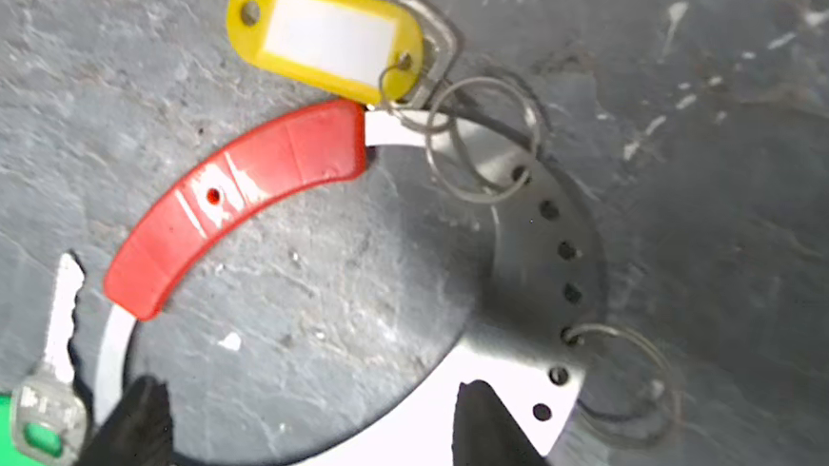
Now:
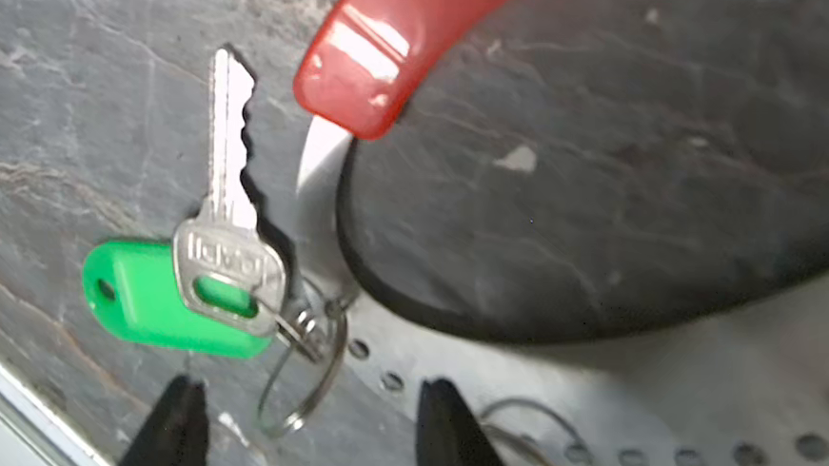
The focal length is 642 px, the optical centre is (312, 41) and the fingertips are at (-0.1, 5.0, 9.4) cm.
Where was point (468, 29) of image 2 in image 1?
[203, 255]
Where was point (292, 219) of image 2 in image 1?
[95, 378]
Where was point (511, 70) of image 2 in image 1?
[228, 283]
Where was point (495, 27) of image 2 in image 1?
[217, 256]
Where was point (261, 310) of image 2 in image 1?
[66, 450]
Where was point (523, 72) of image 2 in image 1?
[234, 285]
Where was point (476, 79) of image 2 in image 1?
[210, 286]
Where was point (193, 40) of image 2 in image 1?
[51, 245]
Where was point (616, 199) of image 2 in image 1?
[282, 371]
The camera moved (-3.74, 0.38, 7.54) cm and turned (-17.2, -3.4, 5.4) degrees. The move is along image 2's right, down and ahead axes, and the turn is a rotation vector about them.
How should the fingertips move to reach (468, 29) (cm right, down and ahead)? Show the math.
In image 1: (203, 255)
Lens distortion: small
Without the rotation = (203, 255) rotated by (17.2, 3.4, -5.4) degrees = (257, 61)
Parallax in x = 257 - 468 = -211 px
Pixels from centre = 257 - 312 = -55 px
Depth = (focal length * move right - pixels from centre * move ahead) / parallax = (642 * (-3.74) - (-55) * 7.54) / (-211) = (-2401.08 - (-414.7)) / (-211) = -1986.38 / (-211) = 9.4 cm
Right of the camera = (x - centre x) * depth / focal length = (468 - 312) * 9.4 / 642 = 2.3 cm
Down from the camera = (y - centre y) * depth / focal length = (29 - 41) * 9.4 / 642 = -0.2 cm
From the fingertips = (right, down, depth) - fingertips = (2.3, -0.2, 9.4) - (-0.1, 5.0, 9.4) = (2.4, -5.2, 0.0) cm
Is that point where the fingertips would close? no
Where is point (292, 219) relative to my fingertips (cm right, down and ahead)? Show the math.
In image 1: (95, 378)
Lens distortion: small
Without the rotation = (95, 378) rotated by (17.2, 3.4, -5.4) degrees = (177, 171)
Parallax in x = 177 - 292 = -115 px
Pixels from centre = 177 - 312 = -135 px
Depth = (focal length * move right - pixels from centre * move ahead) / parallax = (642 * (-3.74) - (-135) * 7.54) / (-115) = (-2401.08 - (-1017.9)) / (-115) = -1383.18 / (-115) = 12.0 cm
Right of the camera ≈ -0.4 cm
Down from the camera ≈ 3.1 cm
From the fingertips = (right, down, depth) - fingertips = (-0.4, 3.1, 12.0) - (-0.1, 5.0, 9.4) = (-0.3, -1.9, 2.6) cm
Is that point where the fingertips would close? no
